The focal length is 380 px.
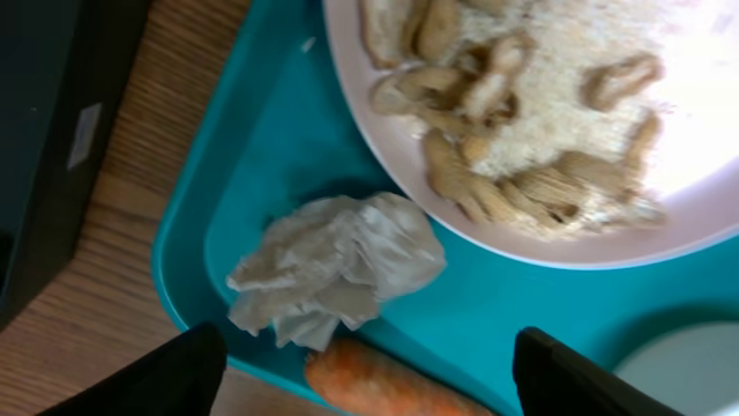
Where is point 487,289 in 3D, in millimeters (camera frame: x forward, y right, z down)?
(166, 52, 36)

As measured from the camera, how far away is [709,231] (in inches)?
5.36

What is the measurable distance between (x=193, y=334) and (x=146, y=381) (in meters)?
0.02

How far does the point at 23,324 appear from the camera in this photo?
175 millimetres

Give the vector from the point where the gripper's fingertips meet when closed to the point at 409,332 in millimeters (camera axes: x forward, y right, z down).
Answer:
(79, 19, 23)

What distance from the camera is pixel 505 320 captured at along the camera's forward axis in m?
0.17

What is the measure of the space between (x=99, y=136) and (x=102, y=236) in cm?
4.8

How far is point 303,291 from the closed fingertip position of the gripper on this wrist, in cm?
3.5

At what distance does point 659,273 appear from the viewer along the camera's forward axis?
16.4 centimetres

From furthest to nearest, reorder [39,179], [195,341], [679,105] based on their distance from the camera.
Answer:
[679,105], [39,179], [195,341]

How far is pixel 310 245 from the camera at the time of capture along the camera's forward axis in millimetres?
120

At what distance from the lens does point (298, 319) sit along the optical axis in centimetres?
13.9

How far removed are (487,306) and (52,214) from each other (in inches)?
6.82

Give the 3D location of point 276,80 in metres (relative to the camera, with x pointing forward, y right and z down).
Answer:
(0.132, -0.033, -0.046)

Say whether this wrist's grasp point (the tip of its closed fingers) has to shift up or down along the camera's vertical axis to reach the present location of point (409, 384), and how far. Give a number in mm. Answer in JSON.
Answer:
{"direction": "down", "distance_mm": 43}

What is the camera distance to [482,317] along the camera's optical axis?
0.563ft

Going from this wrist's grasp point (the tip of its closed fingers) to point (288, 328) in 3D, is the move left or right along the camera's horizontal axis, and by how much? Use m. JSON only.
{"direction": "left", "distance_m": 0.030}

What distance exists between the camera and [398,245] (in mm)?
121

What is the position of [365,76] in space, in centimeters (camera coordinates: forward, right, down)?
(12.2, -0.2, -4.3)

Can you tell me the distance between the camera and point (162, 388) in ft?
0.22

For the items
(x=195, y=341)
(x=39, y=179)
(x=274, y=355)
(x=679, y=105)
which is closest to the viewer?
(x=195, y=341)

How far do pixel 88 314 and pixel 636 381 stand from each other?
0.833ft

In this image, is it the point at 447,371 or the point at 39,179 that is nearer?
the point at 39,179

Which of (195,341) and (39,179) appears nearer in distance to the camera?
(195,341)

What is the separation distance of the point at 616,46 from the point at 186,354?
147 millimetres
